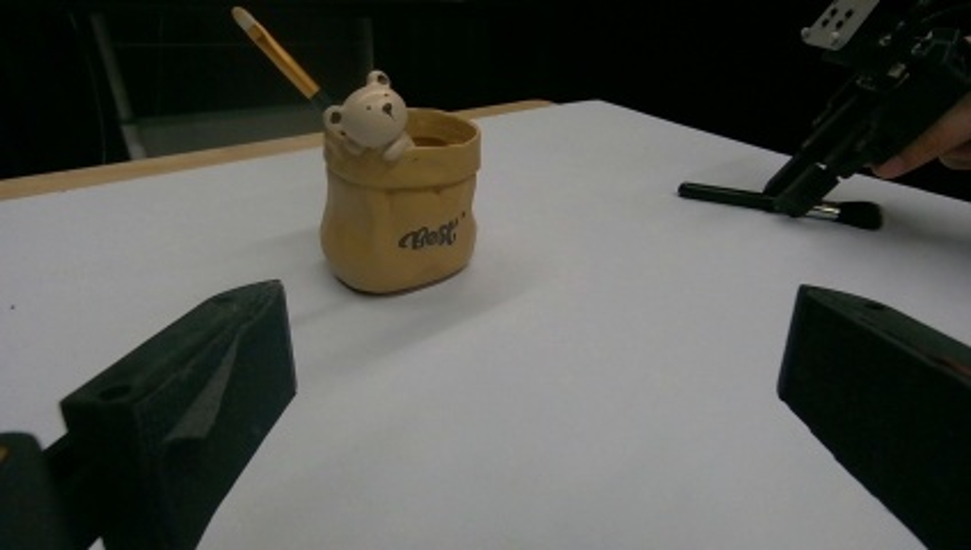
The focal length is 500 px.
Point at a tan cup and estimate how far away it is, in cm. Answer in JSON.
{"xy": [399, 228], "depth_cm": 23.8}
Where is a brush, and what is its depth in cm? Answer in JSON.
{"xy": [857, 214], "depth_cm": 37.8}
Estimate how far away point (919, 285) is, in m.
0.318
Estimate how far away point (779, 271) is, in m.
0.317
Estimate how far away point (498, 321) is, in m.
0.248
